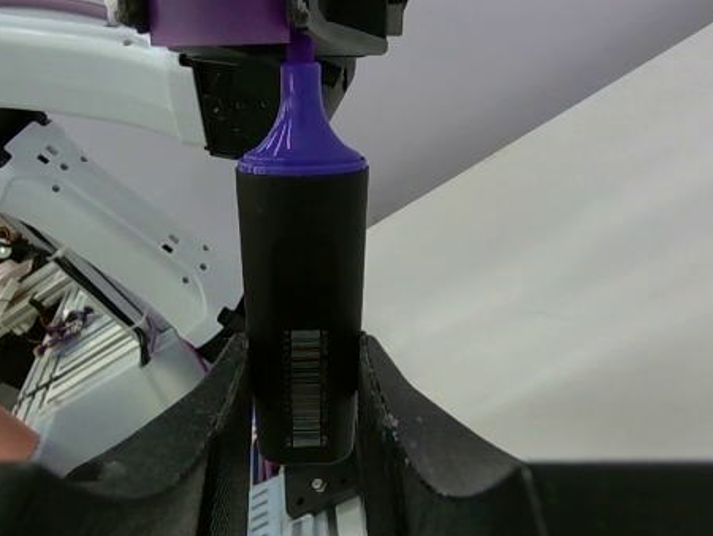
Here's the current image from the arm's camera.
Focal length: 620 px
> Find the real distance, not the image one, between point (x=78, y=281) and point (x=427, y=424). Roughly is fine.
Approximately 78 centimetres.
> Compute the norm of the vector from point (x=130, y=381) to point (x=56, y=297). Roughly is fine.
Approximately 55 centimetres.
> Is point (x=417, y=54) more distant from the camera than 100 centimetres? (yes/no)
No.
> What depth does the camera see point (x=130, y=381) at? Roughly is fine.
Approximately 80 centimetres.
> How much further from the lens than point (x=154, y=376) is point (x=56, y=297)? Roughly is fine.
Approximately 46 centimetres.
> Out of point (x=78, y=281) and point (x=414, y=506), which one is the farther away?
Point (x=78, y=281).
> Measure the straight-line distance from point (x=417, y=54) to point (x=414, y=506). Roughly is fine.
Approximately 71 centimetres.
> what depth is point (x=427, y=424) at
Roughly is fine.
Approximately 9 centimetres.
